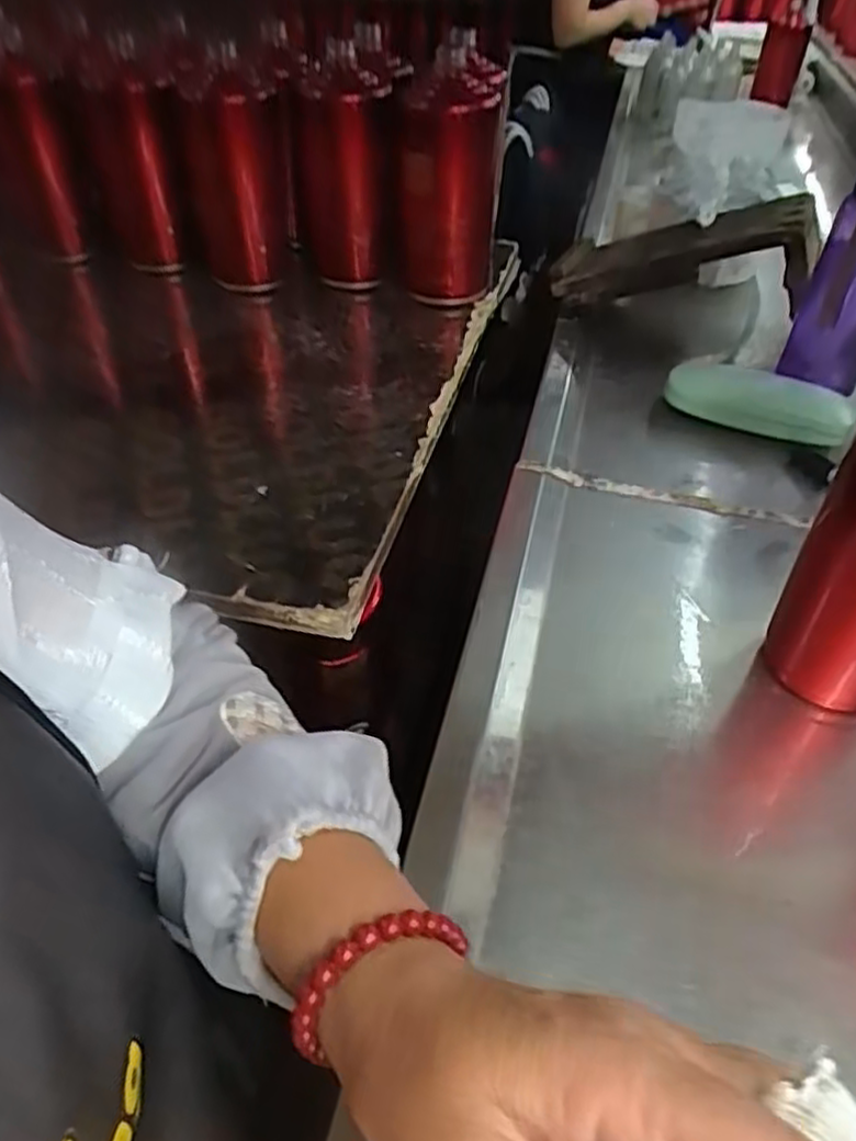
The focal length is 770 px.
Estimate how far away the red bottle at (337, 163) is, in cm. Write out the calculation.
Endpoints: (347, 40), (335, 287)
Physical span ≈ 23.5 cm
Span in the image = √((347 − 335)² + (287 − 40)²) = 247 px
Depth = focal length × physical span ÷ span in the image = 770 × 23.5 ÷ 247 = 73.3 cm
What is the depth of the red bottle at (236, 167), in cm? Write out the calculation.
Endpoints: (220, 42), (242, 292)
Physical span ≈ 22.9 cm
Span in the image = √((242 − 220)² + (292 − 42)²) = 251 px
Depth = focal length × physical span ÷ span in the image = 770 × 22.9 ÷ 251 = 70.3 cm
